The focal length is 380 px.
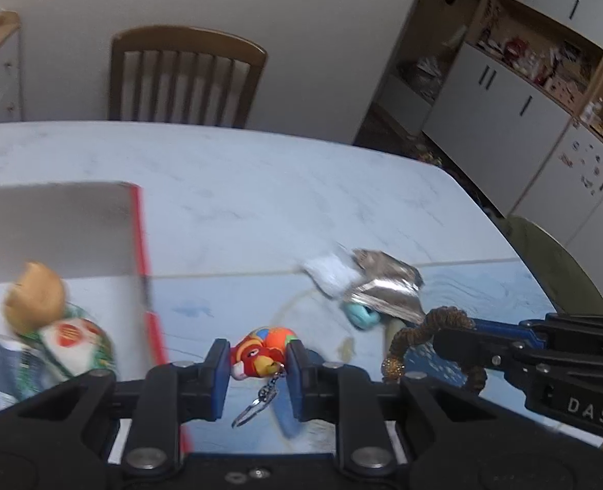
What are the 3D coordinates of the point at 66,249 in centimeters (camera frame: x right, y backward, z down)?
(-20.0, -28.3, 0.2)

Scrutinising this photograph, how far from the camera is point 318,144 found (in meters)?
0.657

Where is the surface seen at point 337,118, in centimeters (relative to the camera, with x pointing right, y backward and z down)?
(14.6, -144.8, -49.5)

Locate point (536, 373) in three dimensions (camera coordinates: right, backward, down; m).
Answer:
(0.096, -0.127, 0.050)

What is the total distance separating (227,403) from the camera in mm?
285

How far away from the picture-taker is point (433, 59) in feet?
8.511

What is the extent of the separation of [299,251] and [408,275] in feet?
0.420

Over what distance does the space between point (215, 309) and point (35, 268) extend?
0.169 metres

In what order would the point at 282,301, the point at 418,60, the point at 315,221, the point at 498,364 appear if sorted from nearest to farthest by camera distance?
the point at 498,364, the point at 282,301, the point at 315,221, the point at 418,60

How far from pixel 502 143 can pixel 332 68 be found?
1.389 metres

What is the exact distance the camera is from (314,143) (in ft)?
2.151

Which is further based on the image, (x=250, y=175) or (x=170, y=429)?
(x=250, y=175)

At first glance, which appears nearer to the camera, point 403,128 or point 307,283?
point 307,283

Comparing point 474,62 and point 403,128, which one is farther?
point 403,128

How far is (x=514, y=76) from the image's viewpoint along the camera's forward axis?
1943 mm

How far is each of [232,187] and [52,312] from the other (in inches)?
12.00

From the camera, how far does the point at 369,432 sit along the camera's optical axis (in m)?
0.067

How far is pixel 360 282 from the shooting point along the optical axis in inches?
16.02

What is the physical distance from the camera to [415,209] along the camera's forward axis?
2.017 feet

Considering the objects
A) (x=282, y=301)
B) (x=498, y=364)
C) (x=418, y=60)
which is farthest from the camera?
(x=418, y=60)

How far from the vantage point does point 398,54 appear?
112.09 inches

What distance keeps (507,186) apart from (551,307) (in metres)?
1.787

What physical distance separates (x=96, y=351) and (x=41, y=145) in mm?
362
